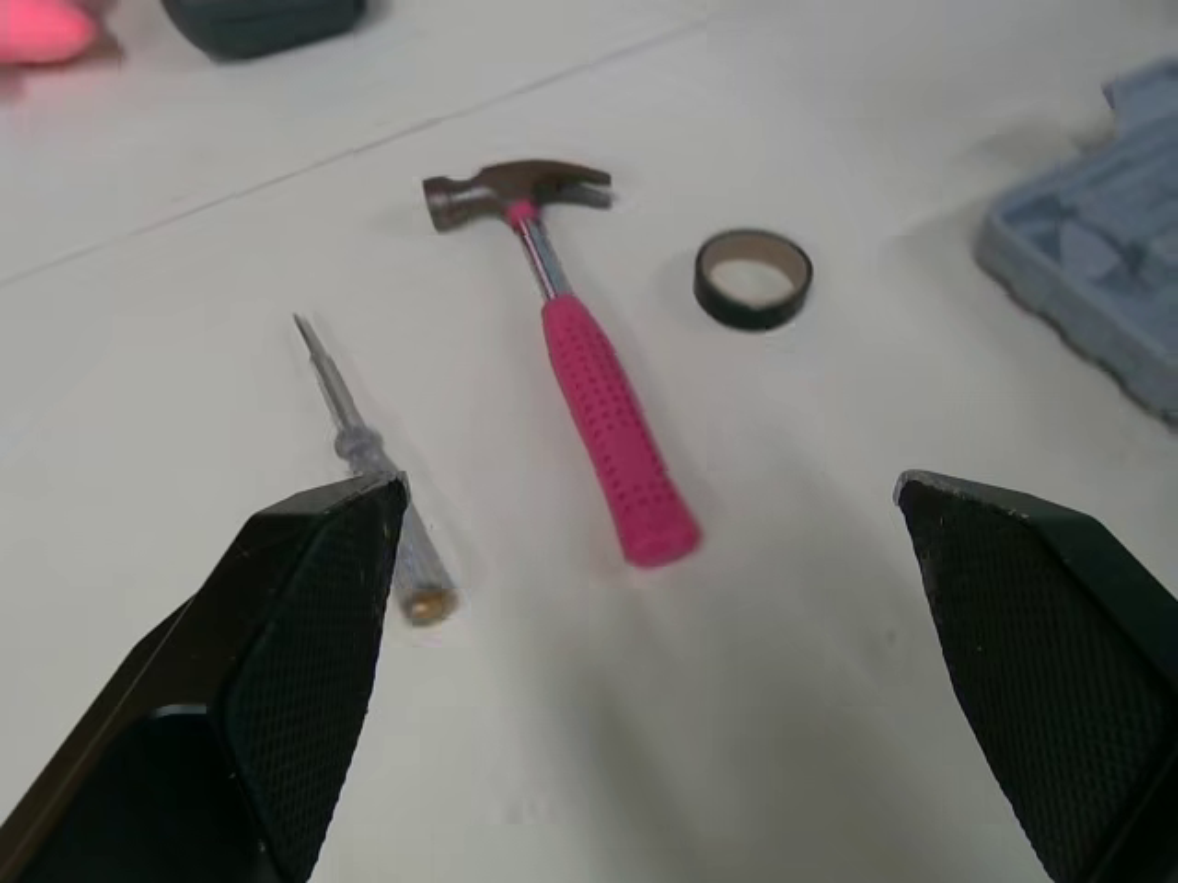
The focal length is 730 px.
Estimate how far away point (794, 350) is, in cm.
25.2
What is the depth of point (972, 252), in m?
0.270
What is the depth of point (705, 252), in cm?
26.6
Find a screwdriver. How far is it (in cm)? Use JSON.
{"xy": [424, 587], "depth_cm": 20.3}
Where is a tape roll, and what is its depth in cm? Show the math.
Location: (739, 247)
Opposite edges: (694, 280), (810, 280)
Apparent size = 810 - 694 = 116 px
Actual size: about 4.3 cm
Distance from the camera = focal length * actual size / apparent size = 730 * 4.3 / 116 = 27.1 cm
